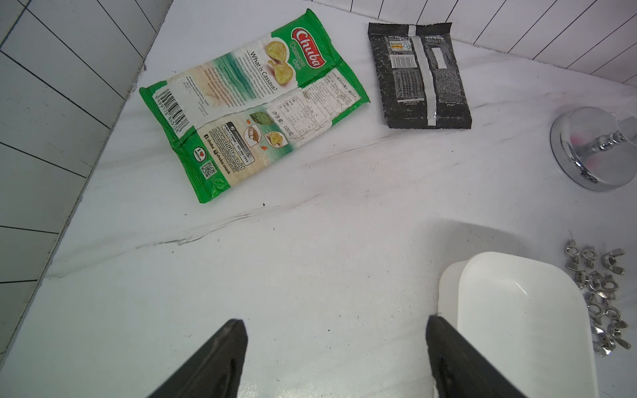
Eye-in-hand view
Depth estimate for the spot at x=495, y=273, please.
29.7cm.

Is the spot at x=338, y=322 in front of the spot at x=318, y=98, as seen from the camera? (yes/no)
Yes.

Depth reading at the spot at x=381, y=290?
30.2cm.

Estimate the distance that separates the spot at x=297, y=222 and the spot at x=495, y=273.
27.3cm.

Quick one: the spot at x=337, y=126 or the spot at x=310, y=382, which is farther out from the camera?
The spot at x=337, y=126.

What's the camera's distance to the spot at x=297, y=222?
31.0cm.

